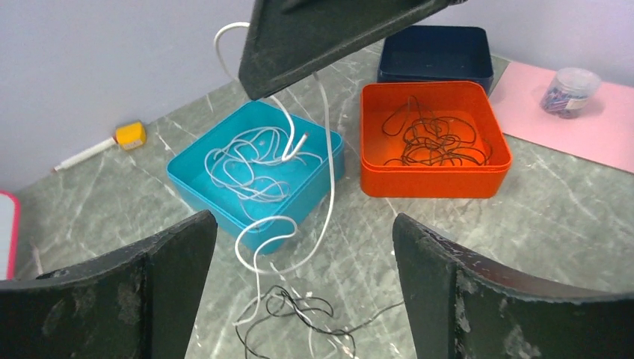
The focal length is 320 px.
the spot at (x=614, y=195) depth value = 40.8 centimetres
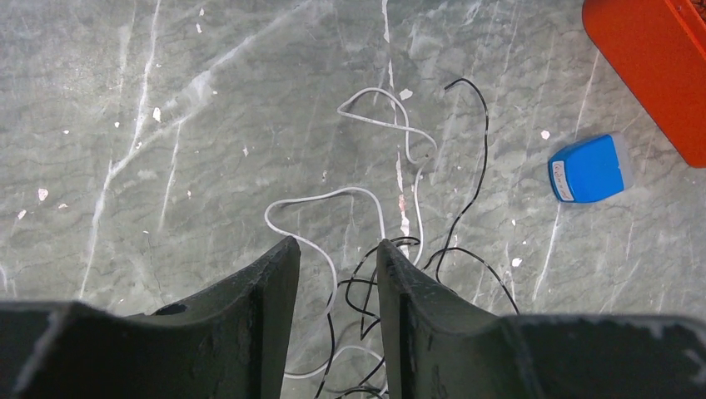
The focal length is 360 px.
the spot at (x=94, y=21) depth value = 18.1 centimetres
